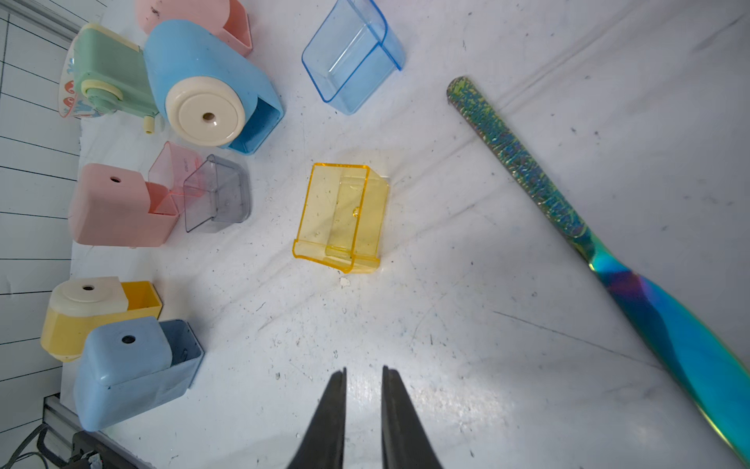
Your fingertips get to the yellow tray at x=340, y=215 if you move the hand nineteen millimetres left, twelve millimetres up and one hundred eighteen millimetres forward.
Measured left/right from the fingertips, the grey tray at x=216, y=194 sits one hundred twenty-seven millimetres left.
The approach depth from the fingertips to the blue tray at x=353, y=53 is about one hundred seventy-six millimetres.
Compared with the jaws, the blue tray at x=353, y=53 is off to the left.
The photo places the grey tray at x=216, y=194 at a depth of two hundred twenty-four millimetres.
